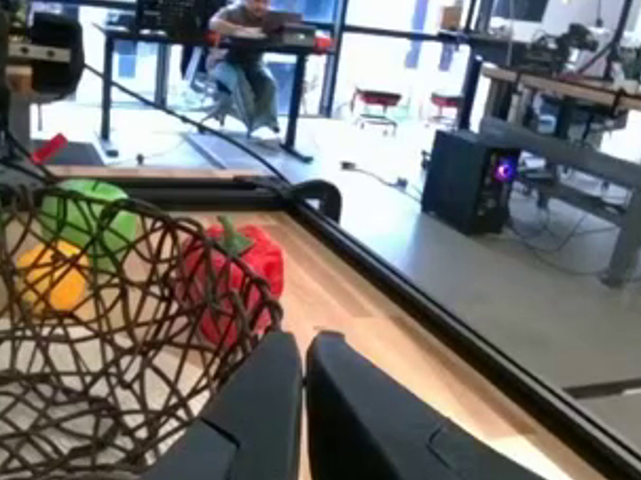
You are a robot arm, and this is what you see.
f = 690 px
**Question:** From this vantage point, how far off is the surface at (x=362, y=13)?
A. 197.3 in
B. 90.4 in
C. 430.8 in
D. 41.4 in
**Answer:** A

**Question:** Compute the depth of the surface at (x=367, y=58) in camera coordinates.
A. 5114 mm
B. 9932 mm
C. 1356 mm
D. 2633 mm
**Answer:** A

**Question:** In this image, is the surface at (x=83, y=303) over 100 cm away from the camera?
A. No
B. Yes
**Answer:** A

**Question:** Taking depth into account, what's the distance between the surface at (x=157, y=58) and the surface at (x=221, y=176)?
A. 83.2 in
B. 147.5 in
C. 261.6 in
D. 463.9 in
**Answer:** B

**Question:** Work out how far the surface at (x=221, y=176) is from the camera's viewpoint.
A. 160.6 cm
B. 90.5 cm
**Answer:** B

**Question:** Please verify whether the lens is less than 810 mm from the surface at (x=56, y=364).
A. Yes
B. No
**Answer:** A

